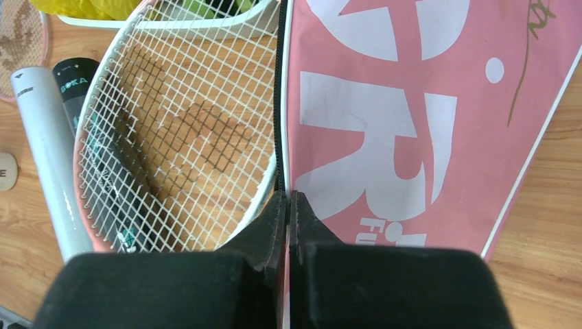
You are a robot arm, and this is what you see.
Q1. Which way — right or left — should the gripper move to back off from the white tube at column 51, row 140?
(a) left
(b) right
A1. (b)

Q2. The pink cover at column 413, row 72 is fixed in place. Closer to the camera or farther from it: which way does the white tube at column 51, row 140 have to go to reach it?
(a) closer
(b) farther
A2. (a)

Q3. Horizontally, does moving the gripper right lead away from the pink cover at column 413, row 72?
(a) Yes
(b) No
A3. (b)

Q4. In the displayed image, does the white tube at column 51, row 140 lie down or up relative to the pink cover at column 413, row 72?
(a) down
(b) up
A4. (a)

